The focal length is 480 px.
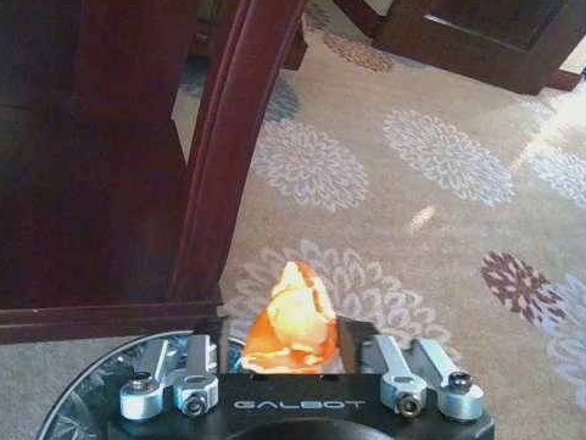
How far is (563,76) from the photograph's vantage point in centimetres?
249.7

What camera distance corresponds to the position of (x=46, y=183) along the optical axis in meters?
0.707

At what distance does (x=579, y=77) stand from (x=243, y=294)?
2.498 meters

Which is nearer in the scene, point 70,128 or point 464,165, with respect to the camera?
point 70,128

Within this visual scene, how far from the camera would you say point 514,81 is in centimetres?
217.1

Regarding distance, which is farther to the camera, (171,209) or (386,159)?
(386,159)

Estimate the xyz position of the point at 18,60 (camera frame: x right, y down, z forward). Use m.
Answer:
(-0.443, -0.259, 0.736)

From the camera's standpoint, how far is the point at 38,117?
2.579ft

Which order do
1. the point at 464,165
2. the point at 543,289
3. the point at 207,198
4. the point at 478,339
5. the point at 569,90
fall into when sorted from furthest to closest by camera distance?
the point at 569,90 → the point at 464,165 → the point at 543,289 → the point at 478,339 → the point at 207,198

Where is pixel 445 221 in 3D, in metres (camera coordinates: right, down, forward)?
(0.371, 0.003, 1.195)

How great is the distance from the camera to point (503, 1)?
191.7 cm

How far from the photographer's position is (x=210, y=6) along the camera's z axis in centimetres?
109.1

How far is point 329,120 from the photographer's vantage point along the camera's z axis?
4.441 feet

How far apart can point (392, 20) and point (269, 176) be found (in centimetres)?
117.3

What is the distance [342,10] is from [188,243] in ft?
6.144

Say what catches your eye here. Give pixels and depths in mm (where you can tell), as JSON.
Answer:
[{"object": "curved table leg", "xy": [230, 134], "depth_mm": 525}, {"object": "orange scrap", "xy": [290, 304]}]

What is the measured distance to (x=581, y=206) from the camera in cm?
157.1

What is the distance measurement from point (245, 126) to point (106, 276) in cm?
29.6
